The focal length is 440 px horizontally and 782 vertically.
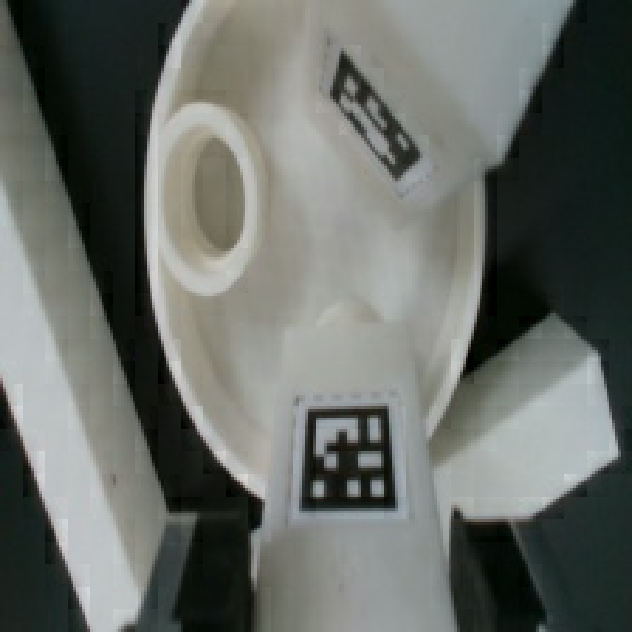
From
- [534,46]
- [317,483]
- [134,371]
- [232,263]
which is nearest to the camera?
[534,46]

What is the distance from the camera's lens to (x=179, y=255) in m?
0.142

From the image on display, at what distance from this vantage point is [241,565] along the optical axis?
0.249 feet

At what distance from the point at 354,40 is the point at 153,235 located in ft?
0.275

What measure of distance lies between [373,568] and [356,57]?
0.179 ft

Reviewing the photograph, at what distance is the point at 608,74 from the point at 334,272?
0.328 feet

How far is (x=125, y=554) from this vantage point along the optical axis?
0.497ft

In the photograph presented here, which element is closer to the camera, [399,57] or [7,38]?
[399,57]

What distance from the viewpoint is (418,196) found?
10.8 cm

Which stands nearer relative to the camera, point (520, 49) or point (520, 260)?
point (520, 49)

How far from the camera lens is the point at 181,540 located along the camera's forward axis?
79 millimetres

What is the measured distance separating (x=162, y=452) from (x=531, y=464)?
133 millimetres

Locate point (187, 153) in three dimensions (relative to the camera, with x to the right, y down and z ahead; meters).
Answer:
(-0.043, -0.029, 0.146)

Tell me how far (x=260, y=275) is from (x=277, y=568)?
0.274 feet

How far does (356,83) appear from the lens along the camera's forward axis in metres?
0.096

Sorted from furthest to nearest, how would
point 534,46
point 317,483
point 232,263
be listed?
point 232,263
point 317,483
point 534,46

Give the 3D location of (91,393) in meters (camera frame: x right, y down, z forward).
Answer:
(-0.078, 0.016, 0.152)

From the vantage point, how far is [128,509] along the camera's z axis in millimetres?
157

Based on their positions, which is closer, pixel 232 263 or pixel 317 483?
pixel 317 483

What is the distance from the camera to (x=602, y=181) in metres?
0.156

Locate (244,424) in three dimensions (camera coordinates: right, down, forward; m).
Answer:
(-0.026, 0.022, 0.153)

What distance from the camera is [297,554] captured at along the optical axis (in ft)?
0.262
